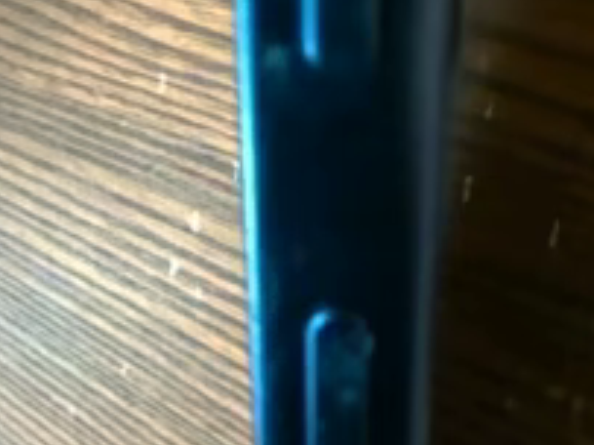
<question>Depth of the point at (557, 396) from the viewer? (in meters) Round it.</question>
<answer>0.11</answer>
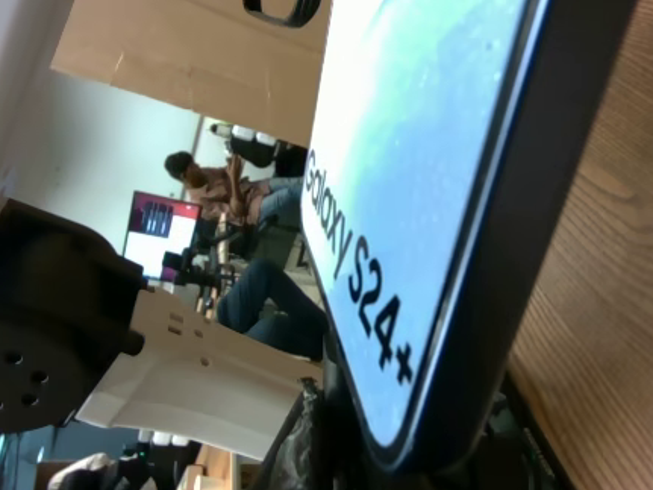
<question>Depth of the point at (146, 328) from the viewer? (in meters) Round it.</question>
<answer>0.25</answer>
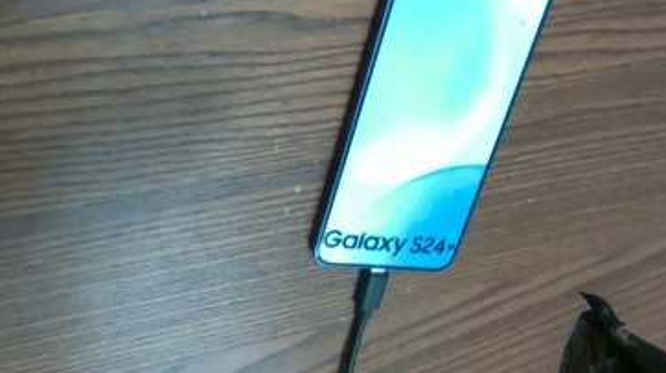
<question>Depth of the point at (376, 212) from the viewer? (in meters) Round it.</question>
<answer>0.28</answer>
